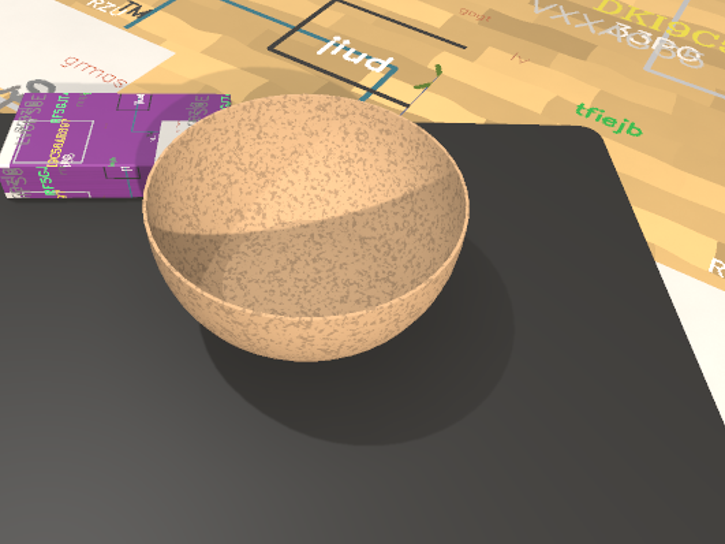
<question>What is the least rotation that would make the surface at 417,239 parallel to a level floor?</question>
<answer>53 deg.</answer>
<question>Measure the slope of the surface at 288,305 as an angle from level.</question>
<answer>0 deg.</answer>
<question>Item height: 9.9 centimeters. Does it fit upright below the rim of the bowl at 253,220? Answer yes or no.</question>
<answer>No.</answer>
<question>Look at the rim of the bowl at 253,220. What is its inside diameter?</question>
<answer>10.8 centimeters.</answer>
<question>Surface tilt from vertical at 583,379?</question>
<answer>90 deg.</answer>
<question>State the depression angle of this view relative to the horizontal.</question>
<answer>50 deg.</answer>
